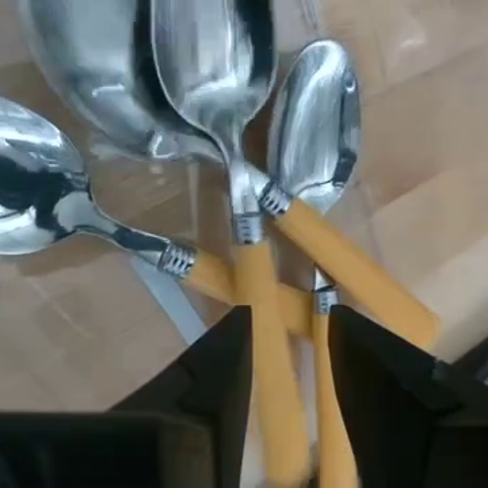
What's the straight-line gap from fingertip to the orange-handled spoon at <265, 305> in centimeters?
4.1 centimetres
